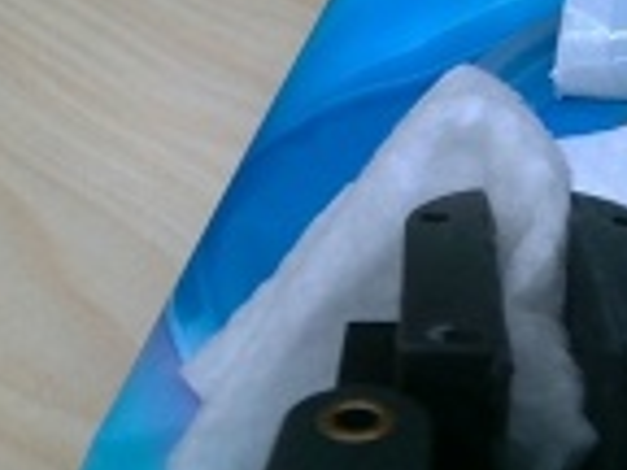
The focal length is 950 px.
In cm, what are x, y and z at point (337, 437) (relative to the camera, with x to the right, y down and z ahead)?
(0.2, 1.4, 6.8)

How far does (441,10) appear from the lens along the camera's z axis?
5.88 inches

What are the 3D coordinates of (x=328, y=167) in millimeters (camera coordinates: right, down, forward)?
(2, -9, 127)

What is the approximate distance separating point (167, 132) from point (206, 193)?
0.79 inches

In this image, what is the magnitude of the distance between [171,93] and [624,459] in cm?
17.2

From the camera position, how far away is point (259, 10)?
242 mm

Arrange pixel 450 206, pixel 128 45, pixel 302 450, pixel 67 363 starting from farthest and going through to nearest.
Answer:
pixel 128 45
pixel 67 363
pixel 450 206
pixel 302 450

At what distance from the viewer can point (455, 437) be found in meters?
0.073

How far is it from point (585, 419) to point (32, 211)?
0.499 feet

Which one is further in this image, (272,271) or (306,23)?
(306,23)

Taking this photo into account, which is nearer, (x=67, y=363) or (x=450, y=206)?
(x=450, y=206)

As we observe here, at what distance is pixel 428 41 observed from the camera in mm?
146

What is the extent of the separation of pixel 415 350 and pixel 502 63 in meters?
0.079

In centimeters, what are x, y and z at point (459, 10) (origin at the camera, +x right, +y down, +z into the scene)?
(2.3, -3.6, 14.8)

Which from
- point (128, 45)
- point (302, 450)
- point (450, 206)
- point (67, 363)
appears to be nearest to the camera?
point (302, 450)

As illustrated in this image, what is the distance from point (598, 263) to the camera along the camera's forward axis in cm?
8.5

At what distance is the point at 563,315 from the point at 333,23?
83mm

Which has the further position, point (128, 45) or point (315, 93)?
point (128, 45)

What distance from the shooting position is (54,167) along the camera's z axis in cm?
21.4

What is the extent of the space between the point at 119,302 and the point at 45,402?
0.94 inches

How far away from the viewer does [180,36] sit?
237 mm

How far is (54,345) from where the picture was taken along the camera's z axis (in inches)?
7.44

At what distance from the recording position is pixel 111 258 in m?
0.200
